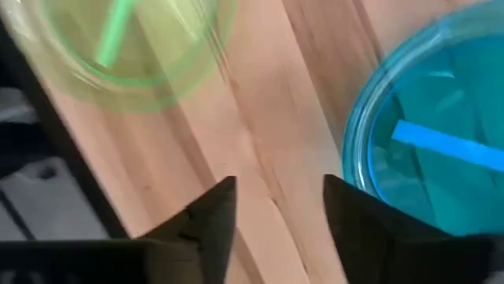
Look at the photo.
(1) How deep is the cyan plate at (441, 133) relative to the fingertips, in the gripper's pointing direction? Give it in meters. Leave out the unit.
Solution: 0.048
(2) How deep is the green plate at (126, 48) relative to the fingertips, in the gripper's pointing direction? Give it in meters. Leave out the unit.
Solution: 0.085
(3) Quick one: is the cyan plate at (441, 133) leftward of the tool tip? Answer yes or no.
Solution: No
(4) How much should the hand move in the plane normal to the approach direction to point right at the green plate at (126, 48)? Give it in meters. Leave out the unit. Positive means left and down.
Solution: (+0.097, -0.055)
